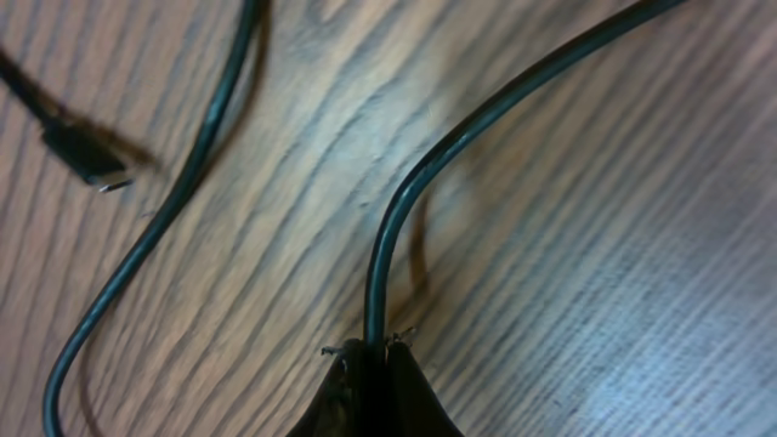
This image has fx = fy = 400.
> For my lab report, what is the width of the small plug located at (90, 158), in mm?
12 mm
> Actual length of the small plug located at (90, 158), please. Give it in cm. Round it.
3 cm
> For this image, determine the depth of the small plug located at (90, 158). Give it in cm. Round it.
12 cm
